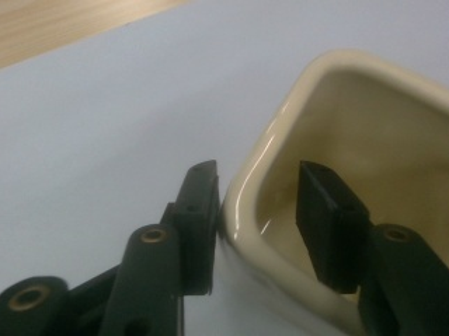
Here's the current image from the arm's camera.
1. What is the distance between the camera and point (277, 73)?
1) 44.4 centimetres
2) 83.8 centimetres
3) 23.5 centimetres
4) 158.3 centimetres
3
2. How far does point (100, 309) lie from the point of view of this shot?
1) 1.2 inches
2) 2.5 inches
2
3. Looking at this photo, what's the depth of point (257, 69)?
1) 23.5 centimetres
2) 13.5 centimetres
1
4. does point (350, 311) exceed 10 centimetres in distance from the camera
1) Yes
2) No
2
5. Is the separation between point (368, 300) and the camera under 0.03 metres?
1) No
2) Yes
1
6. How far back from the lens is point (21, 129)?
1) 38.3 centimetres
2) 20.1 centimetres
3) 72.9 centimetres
2
